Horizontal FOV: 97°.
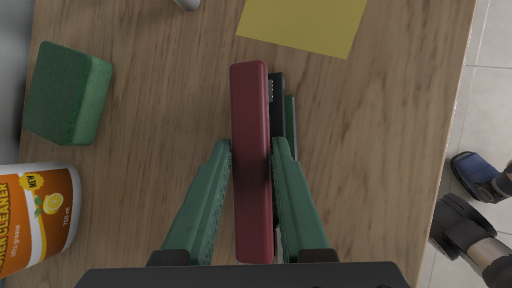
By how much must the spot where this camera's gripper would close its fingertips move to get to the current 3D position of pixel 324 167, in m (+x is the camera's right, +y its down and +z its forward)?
(0.060, 0.016, 0.021)

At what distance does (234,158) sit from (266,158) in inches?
0.85

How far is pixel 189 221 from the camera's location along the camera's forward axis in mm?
88

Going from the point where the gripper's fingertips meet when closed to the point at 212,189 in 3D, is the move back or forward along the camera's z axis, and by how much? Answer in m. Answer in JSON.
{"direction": "back", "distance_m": 0.060}

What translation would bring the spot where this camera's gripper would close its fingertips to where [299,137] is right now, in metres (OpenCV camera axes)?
(0.040, -0.009, 0.026)

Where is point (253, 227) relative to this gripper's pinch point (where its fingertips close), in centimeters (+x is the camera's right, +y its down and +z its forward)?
(0.2, 5.1, -2.0)

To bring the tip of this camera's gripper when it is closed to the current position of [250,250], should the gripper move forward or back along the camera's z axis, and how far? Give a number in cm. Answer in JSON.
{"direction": "back", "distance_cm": 2.0}

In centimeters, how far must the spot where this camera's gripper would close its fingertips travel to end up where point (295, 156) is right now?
4.6

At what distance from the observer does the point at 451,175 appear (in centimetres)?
88.7

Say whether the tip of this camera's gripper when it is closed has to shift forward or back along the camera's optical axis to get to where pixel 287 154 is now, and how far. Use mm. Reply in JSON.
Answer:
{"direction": "back", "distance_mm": 30}

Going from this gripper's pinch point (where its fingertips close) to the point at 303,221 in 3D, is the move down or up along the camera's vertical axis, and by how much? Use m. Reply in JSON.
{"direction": "down", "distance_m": 0.026}

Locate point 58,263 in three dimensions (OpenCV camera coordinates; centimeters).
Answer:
(-23.5, 14.2, 27.2)

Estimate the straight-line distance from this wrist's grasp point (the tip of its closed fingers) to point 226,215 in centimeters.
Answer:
8.1

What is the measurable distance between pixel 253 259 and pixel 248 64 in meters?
0.13

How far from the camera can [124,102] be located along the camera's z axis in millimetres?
243

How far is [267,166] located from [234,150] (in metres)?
0.02

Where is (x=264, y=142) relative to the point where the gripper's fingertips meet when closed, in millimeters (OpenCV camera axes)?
(9, -4, -21)

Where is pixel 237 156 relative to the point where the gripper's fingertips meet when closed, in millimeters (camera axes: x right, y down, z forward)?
(-9, 5, -17)

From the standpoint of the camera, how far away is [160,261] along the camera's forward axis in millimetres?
70

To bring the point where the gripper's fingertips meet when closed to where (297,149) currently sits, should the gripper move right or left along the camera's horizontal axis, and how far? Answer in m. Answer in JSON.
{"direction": "right", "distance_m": 0.039}
